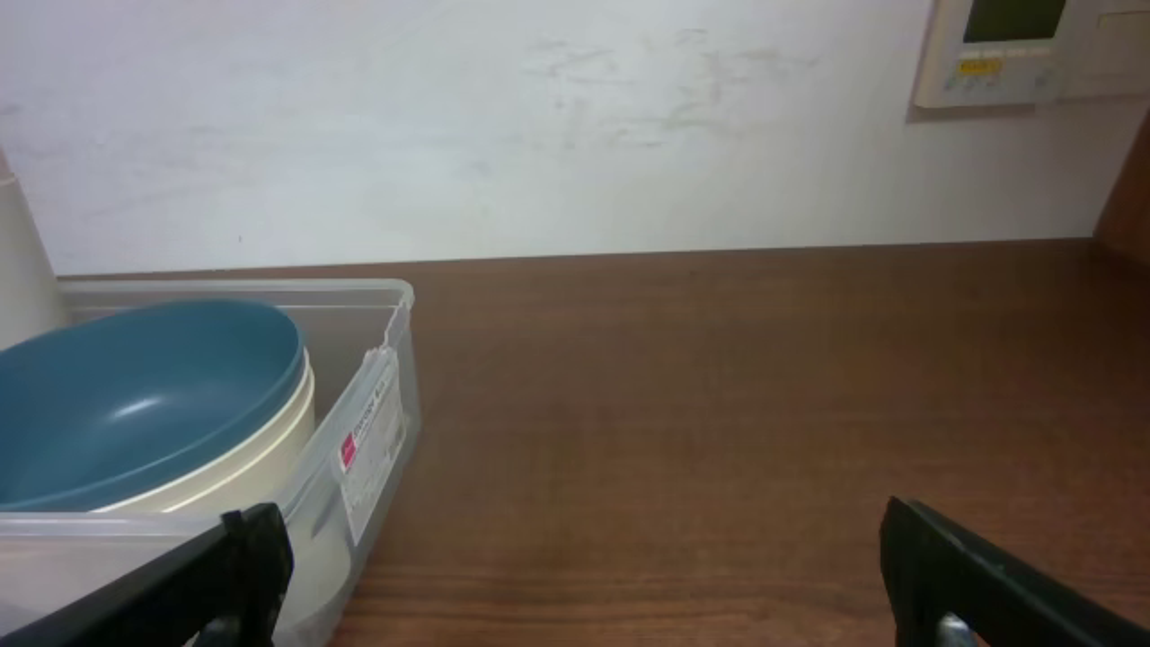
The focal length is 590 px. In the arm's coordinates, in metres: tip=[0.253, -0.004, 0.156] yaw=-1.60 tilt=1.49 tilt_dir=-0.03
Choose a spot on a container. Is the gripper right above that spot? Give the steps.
Container: pixel (69, 550)
Spot straight below the gripper: below the image
Error right in the image ≈ -0.173 m
Error up in the image ≈ 0.066 m
Image right, in the arm's axes = (cos(yaw), sin(yaw)) = (cos(-1.60), sin(-1.60)) = (-0.029, -1.000)
Image up, in the arm's axes = (-sin(yaw), cos(yaw)) = (1.000, -0.029)
Move = error right × image right + error up × image up = -0.173 × (-0.029, -1.000) + 0.066 × (1.000, -0.029) = (0.071, 0.171) m
Goal = tip + move = (0.253, -0.004) + (0.071, 0.171) = (0.324, 0.167) m
Distance to move = √(0.071² + 0.171²) = 0.185 m
Lined up (within 0.02 m)? 0.185 ≥ 0.02, so no
